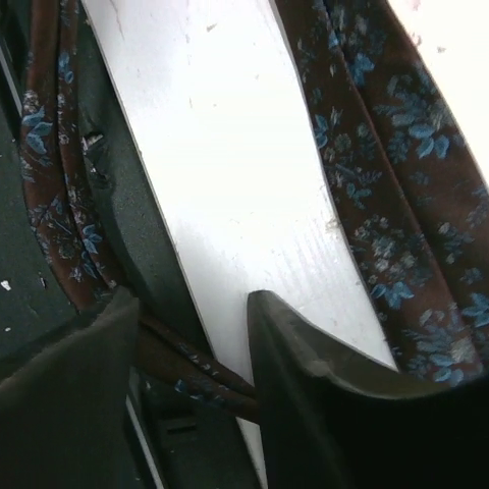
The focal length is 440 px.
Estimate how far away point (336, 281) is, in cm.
16.4
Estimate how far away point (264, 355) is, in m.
0.12
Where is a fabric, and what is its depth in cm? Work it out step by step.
Pixel: (462, 311)
Endpoints: (340, 217), (472, 159)
Apparent size = sqrt((472 - 340)^2 + (217 - 159)^2) = 144 px
Actual size: about 5.1 cm
Distance = focal length * actual size / apparent size = 440 * 5.1 / 144 = 15.6 cm
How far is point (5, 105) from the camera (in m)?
0.17
